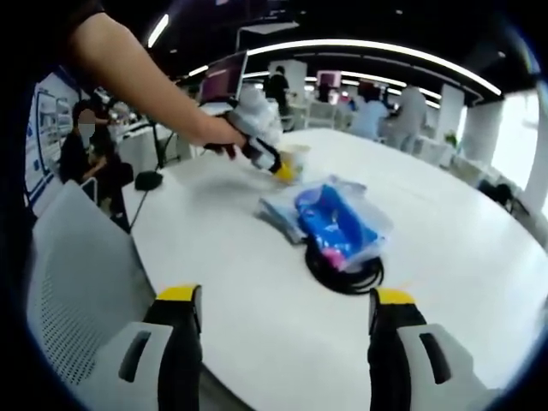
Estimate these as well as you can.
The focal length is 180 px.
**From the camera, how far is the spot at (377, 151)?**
I'd say 75 centimetres.

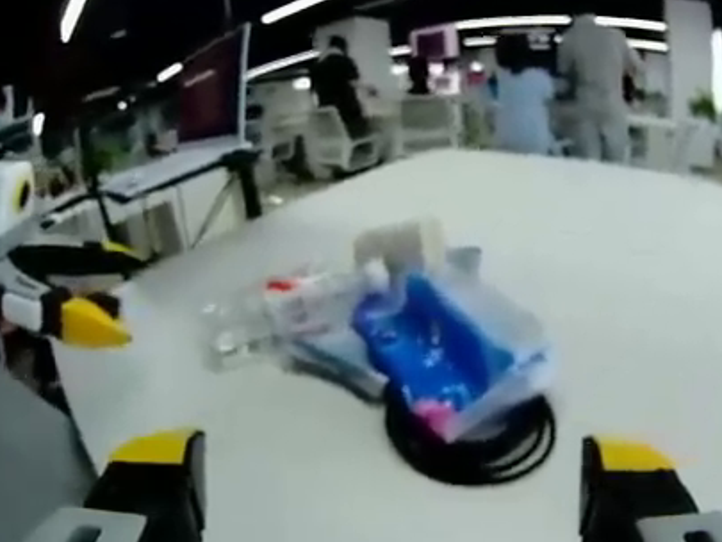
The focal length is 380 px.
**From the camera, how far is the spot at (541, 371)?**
I'd say 21 centimetres.

